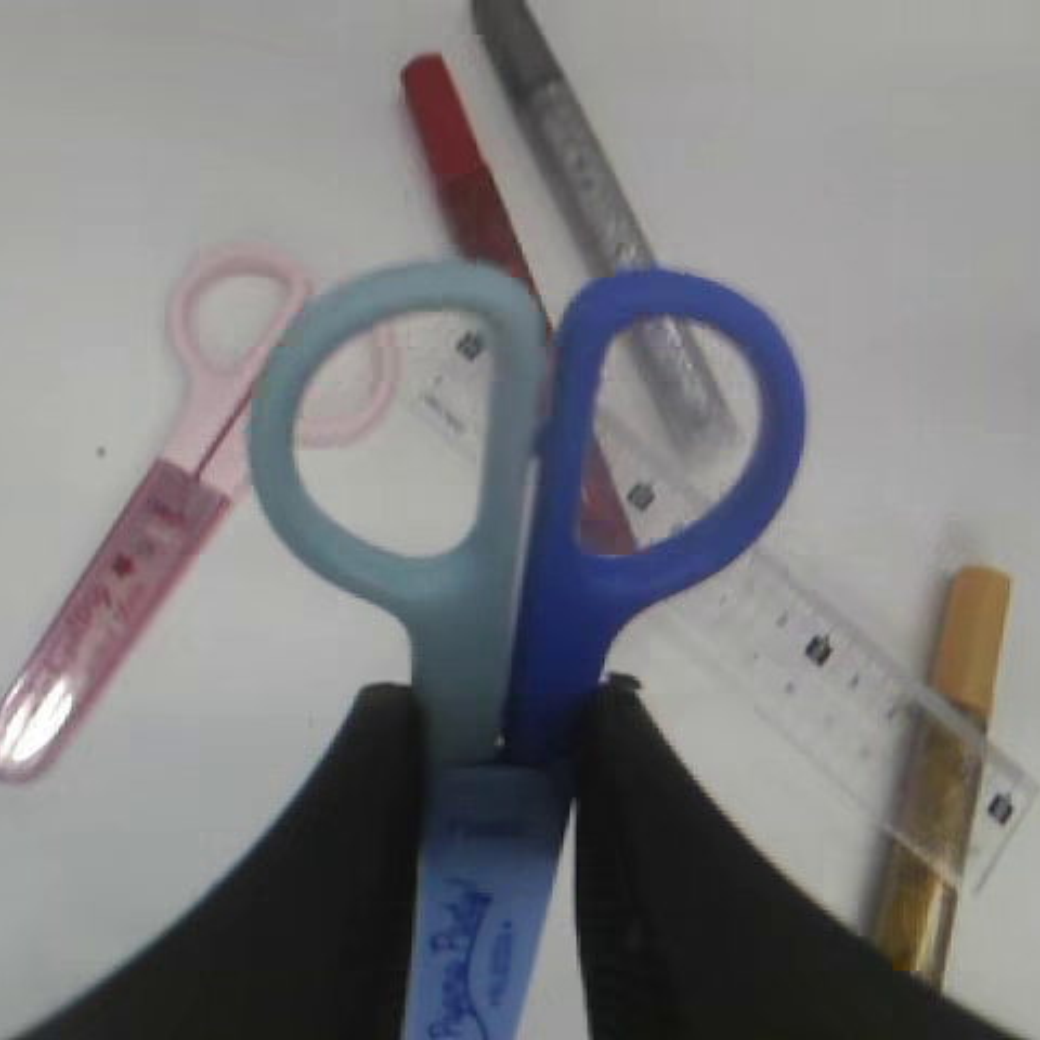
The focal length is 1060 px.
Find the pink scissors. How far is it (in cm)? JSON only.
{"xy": [196, 477], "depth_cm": 23.0}
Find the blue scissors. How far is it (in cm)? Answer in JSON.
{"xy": [508, 672], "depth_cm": 11.3}
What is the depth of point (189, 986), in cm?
6.6
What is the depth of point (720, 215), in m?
0.27
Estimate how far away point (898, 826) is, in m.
0.23
